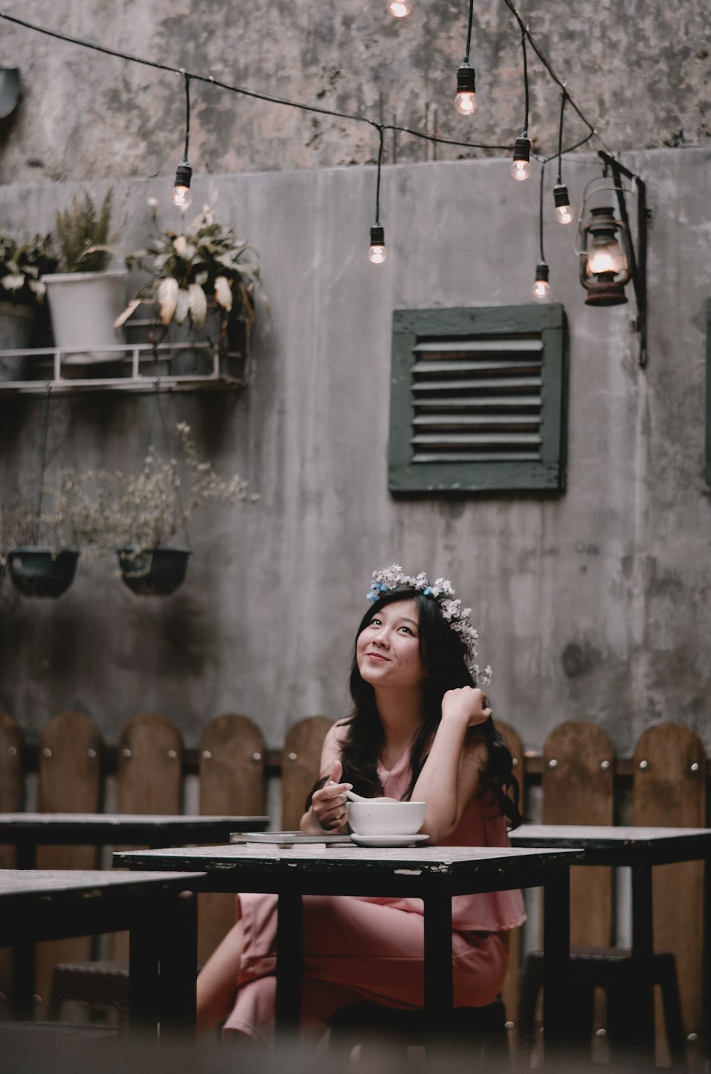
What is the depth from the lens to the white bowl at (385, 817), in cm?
290.8
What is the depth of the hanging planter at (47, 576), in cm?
544.5
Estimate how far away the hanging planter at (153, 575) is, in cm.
536.3
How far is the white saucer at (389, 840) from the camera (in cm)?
285.9
